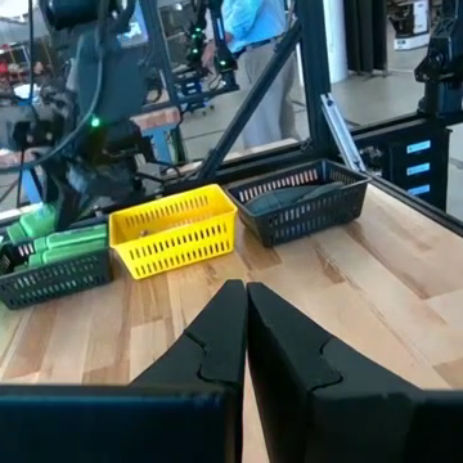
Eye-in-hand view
In the picture, is the black bin at [319, 212] further left or further right than the yellow bin at [170, 232]?
Right.
Is the yellow bin at [170, 232] too wide to grasp if the fingers open to 300 mm? Write 1 for yes and 0 for no.
0
